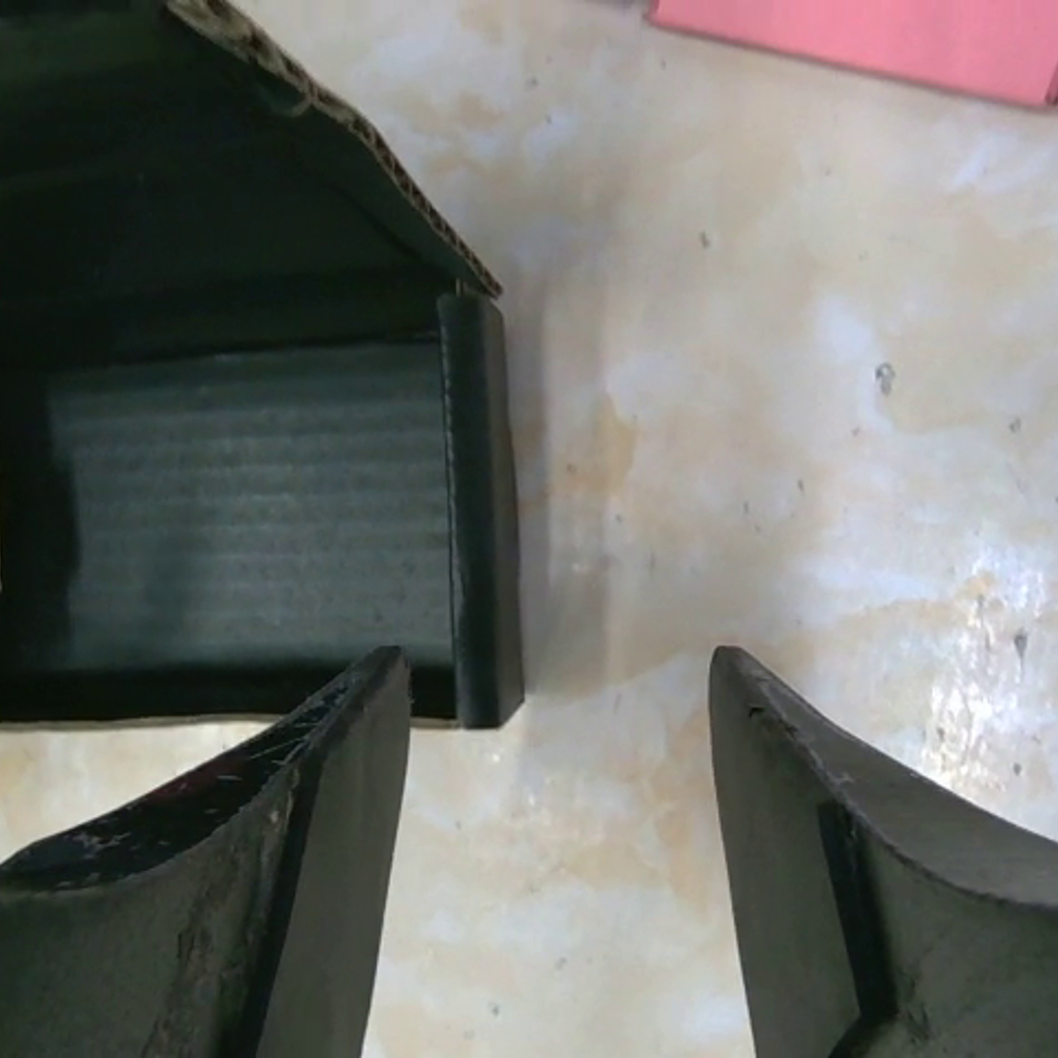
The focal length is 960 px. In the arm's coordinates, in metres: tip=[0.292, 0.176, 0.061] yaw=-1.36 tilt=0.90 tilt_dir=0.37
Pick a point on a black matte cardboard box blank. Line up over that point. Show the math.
Black matte cardboard box blank: pixel (159, 450)
Going straight down, the gripper lands at: (608, 639)
Offset right in the image ≈ -0.101 m
Offset up in the image ≈ 0.040 m
Image right, in the arm's axes = (cos(yaw), sin(yaw)) = (cos(-1.36), sin(-1.36)) = (0.209, -0.978)
Image up, in the arm's axes = (-sin(yaw), cos(yaw)) = (0.978, 0.209)
Move = offset right * image right + offset up * image up = -0.101 * (0.209, -0.978) + 0.040 * (0.978, 0.209) = (0.018, 0.107) m
Target = tip + move = (0.292, 0.176) + (0.018, 0.107) = (0.310, 0.283) m
Length of the move = sqrt(0.018^2 + 0.107^2) = 0.109 m
Lined up before the move (within 0.02 m)? 0.109 >= 0.02, so no
